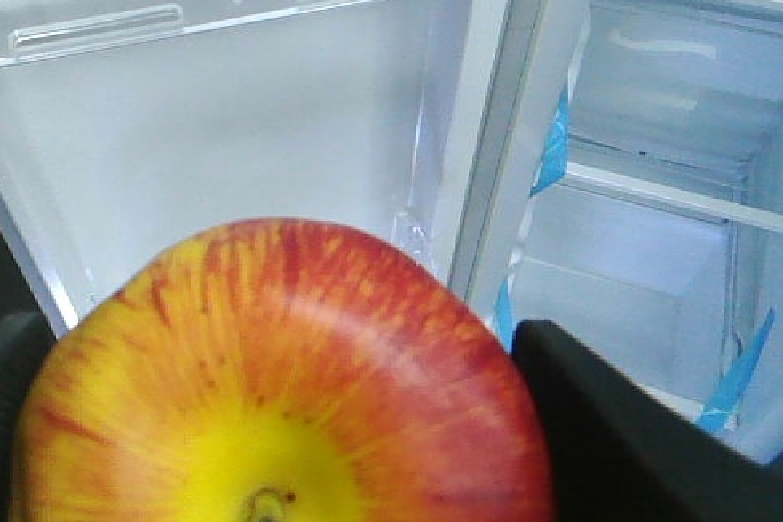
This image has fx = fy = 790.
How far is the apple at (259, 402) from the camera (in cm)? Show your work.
True size ≈ 6.1 cm
Endpoints: (26, 402), (530, 402)
Size in the image = 530 - 26 = 504 px
Depth = focal length * true size / size in the image = 790 * 6.1 / 504 = 9.6 cm
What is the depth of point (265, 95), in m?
0.521
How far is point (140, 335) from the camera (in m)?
0.095
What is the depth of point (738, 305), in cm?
105.0
